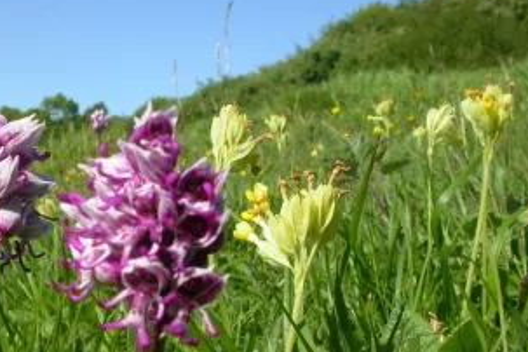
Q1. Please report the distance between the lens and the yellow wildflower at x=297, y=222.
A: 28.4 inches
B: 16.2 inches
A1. B

